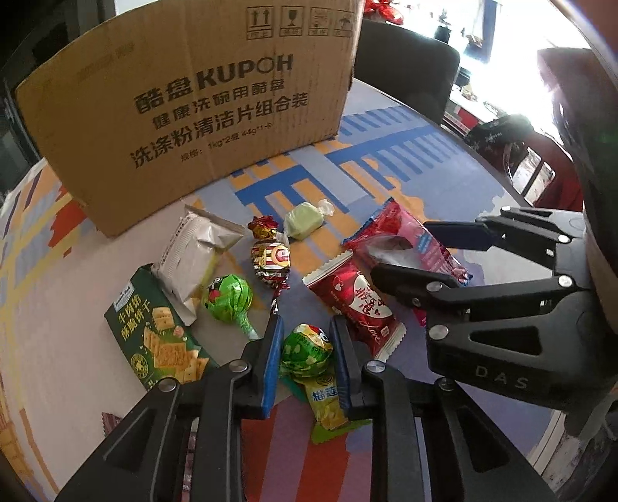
**Question:** camera to the spot at (299,222) distance pls
Use mm.
**Answer:** 151

**Question:** Camera-to-white pouch located at (194,256) range, in mm?
**Answer:** 119

**Question:** From the camera's point of view, which is nearer: the striped foil candy located at (270,258) or the green foil lollipop located at (304,353)?
**Answer:** green foil lollipop

**Question:** What's the z-distance of the yellow-green packet located at (326,402) from the camera, in mm?
**Answer:** 99

**Question:** Tell me whether the spot at (168,97) is closer to the camera than the cardboard box located at (201,112). Yes or no?
**Answer:** yes

**Question:** Order the spot at (250,105) and the green cracker pack located at (158,340) by distance to the camera: which is closest?
**Answer:** green cracker pack located at (158,340)

**Question:** Estimate how far from the lens the smaller red packet located at (353,304) is. Use mm.
**Answer:** 117

